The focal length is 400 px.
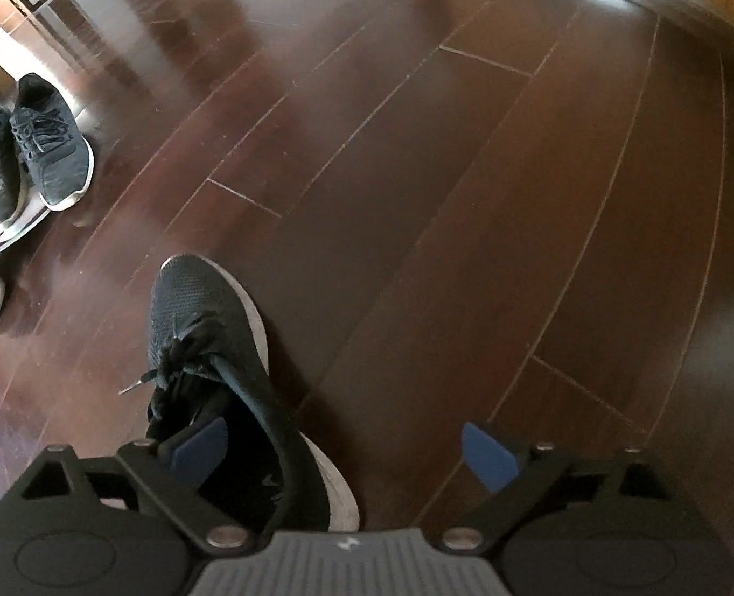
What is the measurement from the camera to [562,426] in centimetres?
26.6

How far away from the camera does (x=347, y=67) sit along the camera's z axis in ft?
1.445

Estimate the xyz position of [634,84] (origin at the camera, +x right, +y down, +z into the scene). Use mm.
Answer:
(343, -279, 376)

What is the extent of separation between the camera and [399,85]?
41.2 cm

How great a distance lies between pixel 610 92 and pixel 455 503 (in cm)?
47.4

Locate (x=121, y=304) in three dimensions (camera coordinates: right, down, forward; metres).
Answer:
(-0.260, 0.003, 0.373)

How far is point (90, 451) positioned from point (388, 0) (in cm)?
71.4

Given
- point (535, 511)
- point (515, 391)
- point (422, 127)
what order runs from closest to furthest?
point (535, 511) < point (515, 391) < point (422, 127)

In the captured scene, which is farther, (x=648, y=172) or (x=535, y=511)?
(x=648, y=172)

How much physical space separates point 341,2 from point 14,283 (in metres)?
0.670

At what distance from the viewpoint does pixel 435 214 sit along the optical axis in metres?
0.344

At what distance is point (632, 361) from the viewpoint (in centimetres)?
27.3

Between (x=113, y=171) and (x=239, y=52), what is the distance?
25.6 centimetres

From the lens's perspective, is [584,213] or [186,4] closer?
[584,213]

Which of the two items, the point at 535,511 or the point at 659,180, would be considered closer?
the point at 535,511

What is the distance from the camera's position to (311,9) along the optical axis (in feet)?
1.711

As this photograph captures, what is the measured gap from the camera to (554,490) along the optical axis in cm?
7.2

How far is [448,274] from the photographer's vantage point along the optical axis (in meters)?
0.323

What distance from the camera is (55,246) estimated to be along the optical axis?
439 millimetres

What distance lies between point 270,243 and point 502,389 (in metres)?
0.237

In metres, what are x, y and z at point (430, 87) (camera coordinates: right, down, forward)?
(0.073, -0.235, 0.403)

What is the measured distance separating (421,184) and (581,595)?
13.76 inches

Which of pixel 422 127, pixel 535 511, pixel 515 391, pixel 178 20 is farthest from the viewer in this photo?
pixel 178 20
